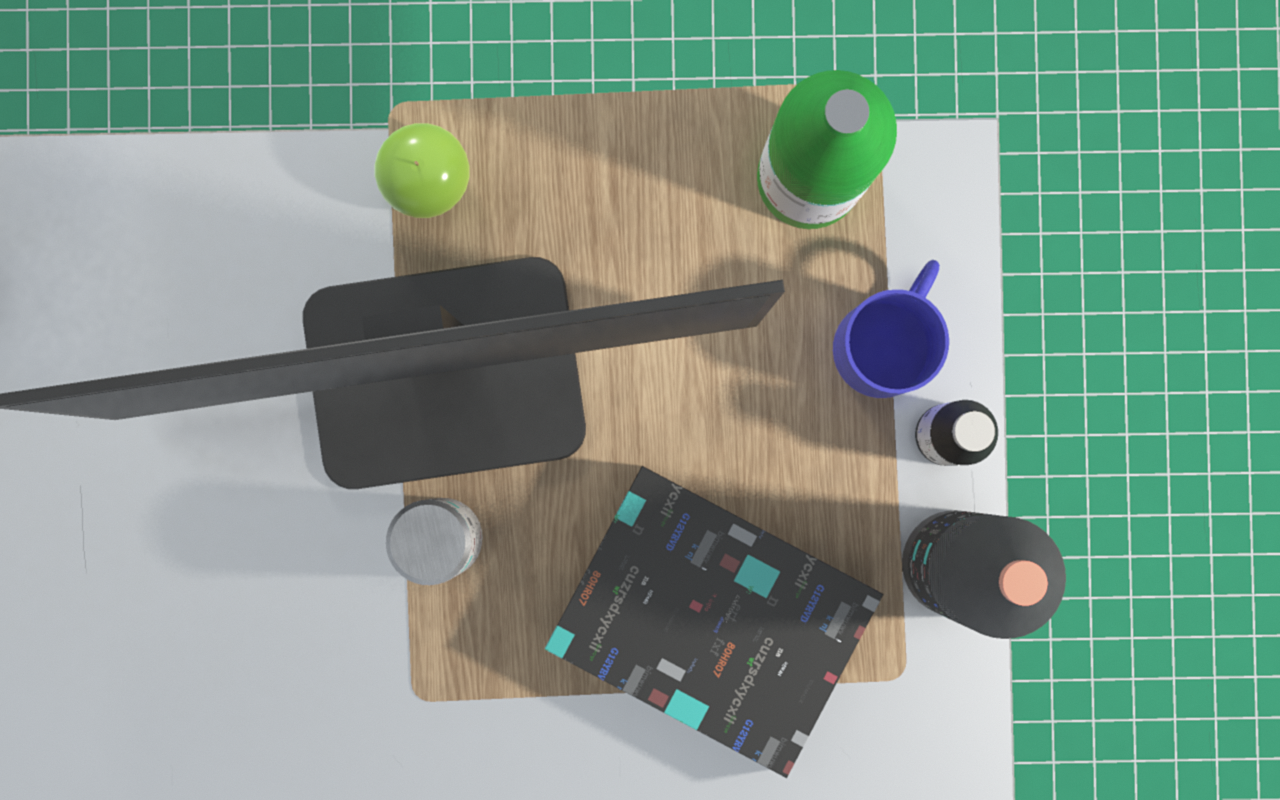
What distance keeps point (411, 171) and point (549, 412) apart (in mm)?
228

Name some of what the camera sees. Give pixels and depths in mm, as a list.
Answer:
- bottle [957,433]: 1561 mm

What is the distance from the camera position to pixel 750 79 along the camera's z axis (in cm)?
245.7

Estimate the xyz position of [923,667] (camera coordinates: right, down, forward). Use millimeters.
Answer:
(235, 222, 1701)

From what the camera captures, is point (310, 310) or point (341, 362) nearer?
point (341, 362)

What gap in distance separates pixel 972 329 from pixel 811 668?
1.034 ft

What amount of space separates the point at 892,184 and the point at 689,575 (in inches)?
14.58

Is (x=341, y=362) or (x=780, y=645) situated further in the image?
(x=780, y=645)

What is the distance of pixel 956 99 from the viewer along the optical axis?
8.057 ft

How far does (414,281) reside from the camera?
1.70 m

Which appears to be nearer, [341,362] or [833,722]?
[341,362]

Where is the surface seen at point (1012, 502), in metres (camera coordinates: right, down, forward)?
(0.442, 0.122, 2.439)

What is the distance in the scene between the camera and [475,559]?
1.69 m

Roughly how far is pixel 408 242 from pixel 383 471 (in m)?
0.19

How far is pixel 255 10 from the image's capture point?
245.9 centimetres

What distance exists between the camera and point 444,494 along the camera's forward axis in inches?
67.12

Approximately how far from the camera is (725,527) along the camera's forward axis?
64.74 inches

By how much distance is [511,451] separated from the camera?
169.6 cm
